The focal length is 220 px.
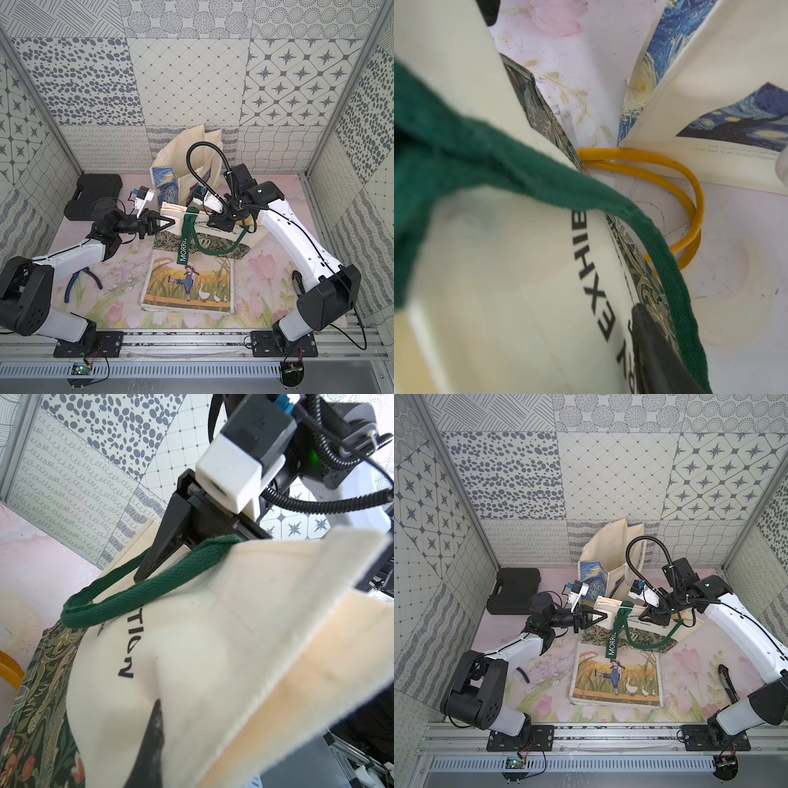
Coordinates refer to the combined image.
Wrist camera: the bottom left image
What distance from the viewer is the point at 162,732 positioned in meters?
0.074

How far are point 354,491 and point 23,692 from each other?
0.436 metres

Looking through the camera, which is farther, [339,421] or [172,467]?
[172,467]

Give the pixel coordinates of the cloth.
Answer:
(202, 649)

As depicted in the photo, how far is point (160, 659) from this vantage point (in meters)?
0.099

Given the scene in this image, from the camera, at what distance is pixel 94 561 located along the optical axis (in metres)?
0.723

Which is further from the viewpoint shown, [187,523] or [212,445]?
[187,523]

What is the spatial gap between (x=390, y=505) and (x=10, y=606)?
3.378 ft

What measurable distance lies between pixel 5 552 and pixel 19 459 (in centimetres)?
33.0

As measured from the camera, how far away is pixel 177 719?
0.249 feet

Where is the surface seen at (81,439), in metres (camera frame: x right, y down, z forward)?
(-0.325, -0.398, 0.578)

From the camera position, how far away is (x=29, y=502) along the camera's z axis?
0.630m

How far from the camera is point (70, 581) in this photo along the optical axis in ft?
1.692

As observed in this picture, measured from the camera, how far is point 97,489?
63.1cm

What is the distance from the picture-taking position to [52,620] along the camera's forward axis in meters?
0.397

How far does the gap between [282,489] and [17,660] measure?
1.344ft

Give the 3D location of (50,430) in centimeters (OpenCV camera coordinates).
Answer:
(-41.0, -41.9, 56.2)

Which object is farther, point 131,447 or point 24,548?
point 131,447
